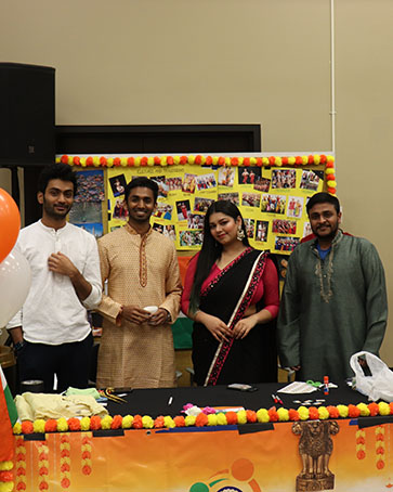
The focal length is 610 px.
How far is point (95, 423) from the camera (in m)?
1.935
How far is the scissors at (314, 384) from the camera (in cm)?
236.9
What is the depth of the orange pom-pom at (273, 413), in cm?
198.3
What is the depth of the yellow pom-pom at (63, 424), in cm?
191.2
